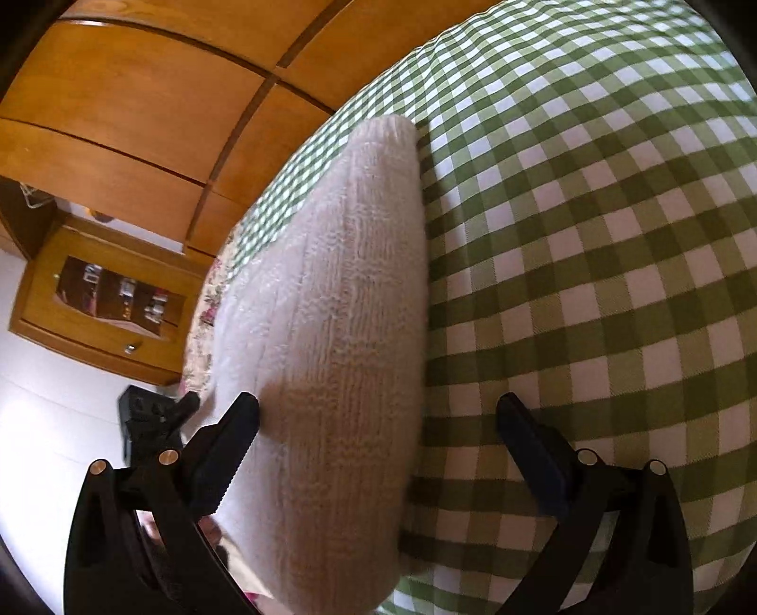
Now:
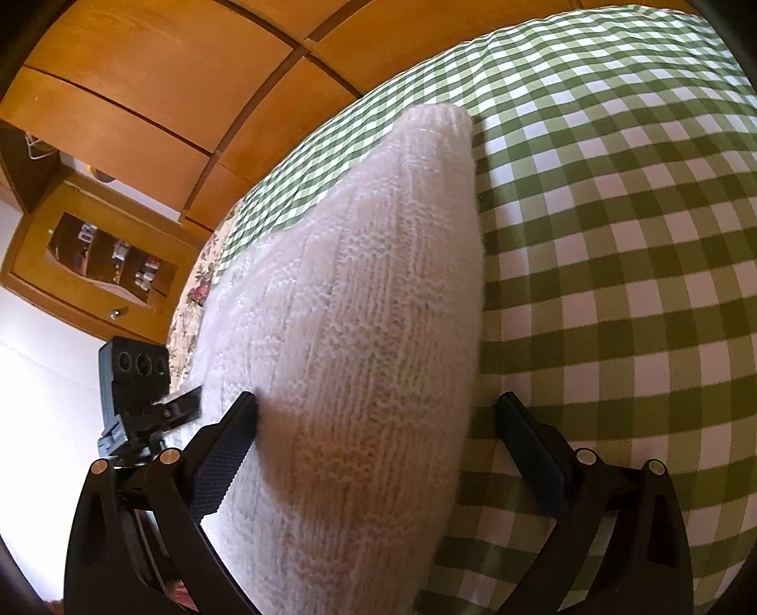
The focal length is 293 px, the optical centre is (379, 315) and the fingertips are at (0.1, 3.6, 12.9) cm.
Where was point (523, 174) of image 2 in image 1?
[460, 163]
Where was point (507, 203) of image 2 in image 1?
[448, 193]
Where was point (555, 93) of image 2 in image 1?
[488, 85]
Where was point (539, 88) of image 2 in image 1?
[475, 83]
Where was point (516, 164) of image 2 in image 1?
[455, 156]
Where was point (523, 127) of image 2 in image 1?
[461, 122]
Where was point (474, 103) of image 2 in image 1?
[423, 107]
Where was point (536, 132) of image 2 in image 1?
[471, 124]
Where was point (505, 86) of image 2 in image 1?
[448, 86]
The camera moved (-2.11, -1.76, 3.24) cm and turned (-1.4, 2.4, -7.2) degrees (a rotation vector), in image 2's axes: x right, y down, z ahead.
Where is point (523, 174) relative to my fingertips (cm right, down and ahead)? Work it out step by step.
In image 1: (460, 163)
Lens distortion: too large to triangulate
Depth by eye ≈ 12.9 cm
Right of the camera ≈ 7.7 cm
Down from the camera ≈ -7.5 cm
From the fingertips = (right, down, depth) - fingertips = (7.7, -7.5, 12.9) - (0.1, 3.6, 12.9) = (7.6, -11.1, 0.0) cm
Would closing now pinch that exact spot? no
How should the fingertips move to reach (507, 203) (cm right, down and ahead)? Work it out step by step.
In image 1: (448, 193)
Lens distortion: too large to triangulate
Depth by eye ≈ 13.2 cm
Right of the camera ≈ 6.6 cm
Down from the camera ≈ -5.7 cm
From the fingertips = (right, down, depth) - fingertips = (6.6, -5.7, 13.2) - (0.1, 3.6, 12.9) = (6.5, -9.3, 0.3) cm
Would closing now pinch that exact spot? no
